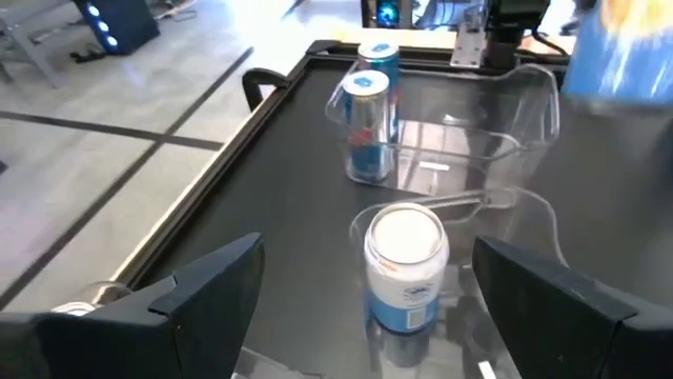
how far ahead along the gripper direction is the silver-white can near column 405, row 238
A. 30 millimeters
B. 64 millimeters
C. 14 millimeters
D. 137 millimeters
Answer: D
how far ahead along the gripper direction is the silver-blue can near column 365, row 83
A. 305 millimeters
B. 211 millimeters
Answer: A
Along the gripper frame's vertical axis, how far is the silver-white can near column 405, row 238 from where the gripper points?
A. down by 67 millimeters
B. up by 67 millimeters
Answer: A
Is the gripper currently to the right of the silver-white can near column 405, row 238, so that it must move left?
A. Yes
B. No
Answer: B
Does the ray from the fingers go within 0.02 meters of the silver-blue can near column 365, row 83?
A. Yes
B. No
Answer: B
